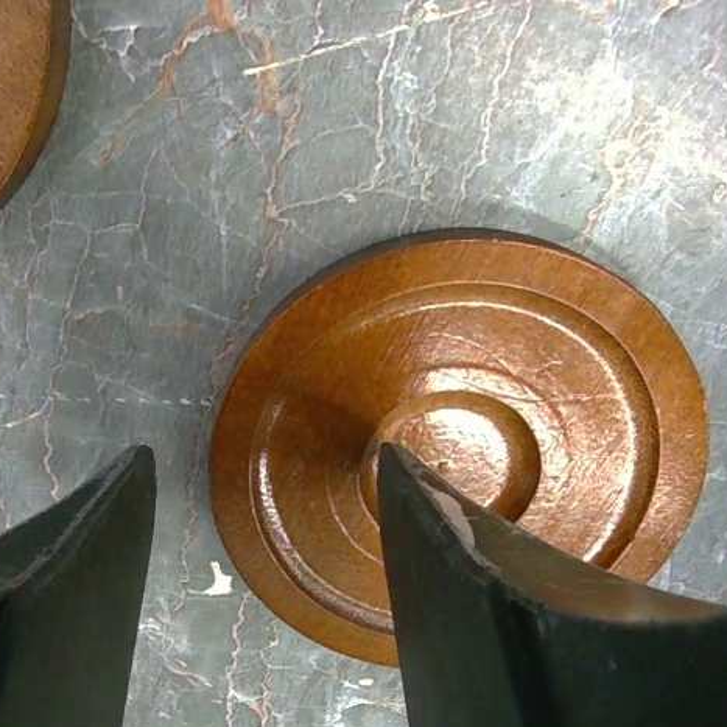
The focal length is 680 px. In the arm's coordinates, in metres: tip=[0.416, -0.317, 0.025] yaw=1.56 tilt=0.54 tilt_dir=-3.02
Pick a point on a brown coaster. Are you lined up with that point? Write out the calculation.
Brown coaster: pixel (466, 346)
Going straight down, the gripper lands at: (263, 459)
Offset right in the picture ≈ 0.043 m
Offset up in the picture ≈ 0.026 m
Picture right, in the arm's axes = (cos(yaw), sin(yaw)) = (cos(1.56), sin(1.56)) = (0.011, 1.000)
Picture up, in the arm's axes = (-sin(yaw), cos(yaw)) = (-1.000, 0.011)
Move = offset right × picture right + offset up × picture up = 0.043 × (0.011, 1.000) + 0.026 × (-1.000, 0.011) = (-0.026, 0.043) m
Goal = tip + move = (0.416, -0.317) + (-0.026, 0.043) = (0.390, -0.274) m
Length of the move = √((-0.026)² + 0.043²) = 0.050 m
Lined up (within 0.02 m)? 0.050 ≥ 0.02, so no
